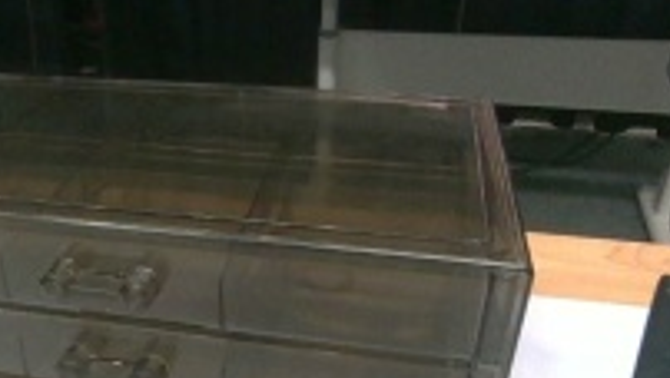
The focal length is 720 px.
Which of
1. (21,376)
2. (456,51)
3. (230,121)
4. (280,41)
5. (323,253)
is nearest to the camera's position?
(323,253)

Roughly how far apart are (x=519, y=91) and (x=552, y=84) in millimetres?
66

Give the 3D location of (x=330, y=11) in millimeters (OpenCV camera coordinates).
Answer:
(-19, -382, 1633)

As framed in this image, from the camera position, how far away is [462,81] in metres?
1.694

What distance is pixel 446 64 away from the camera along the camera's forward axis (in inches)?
66.27

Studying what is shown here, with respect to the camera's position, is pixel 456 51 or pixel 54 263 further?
pixel 456 51

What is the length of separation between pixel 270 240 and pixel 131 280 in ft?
0.142

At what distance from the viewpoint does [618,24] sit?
1.831 metres

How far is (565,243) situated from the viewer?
0.446 meters

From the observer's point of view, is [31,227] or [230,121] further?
[230,121]

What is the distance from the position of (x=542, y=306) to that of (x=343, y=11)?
161.6 cm

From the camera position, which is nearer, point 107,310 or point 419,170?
point 107,310

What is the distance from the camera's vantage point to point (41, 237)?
204 mm

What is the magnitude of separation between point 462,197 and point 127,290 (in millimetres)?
108

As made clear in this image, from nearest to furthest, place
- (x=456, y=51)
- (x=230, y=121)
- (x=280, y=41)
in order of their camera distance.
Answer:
(x=230, y=121)
(x=456, y=51)
(x=280, y=41)

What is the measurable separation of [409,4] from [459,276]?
5.641 feet

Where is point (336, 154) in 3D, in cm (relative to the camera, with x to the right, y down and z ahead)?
(-0.1, -1.2, 27.3)

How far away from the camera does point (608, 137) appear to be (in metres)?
2.123

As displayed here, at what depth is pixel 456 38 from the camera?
165.5 centimetres

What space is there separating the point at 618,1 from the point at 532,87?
316 mm

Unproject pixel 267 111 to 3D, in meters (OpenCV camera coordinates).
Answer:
(-0.029, -0.032, 0.305)

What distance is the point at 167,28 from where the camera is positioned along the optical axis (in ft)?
6.352

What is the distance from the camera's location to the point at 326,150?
0.275 m
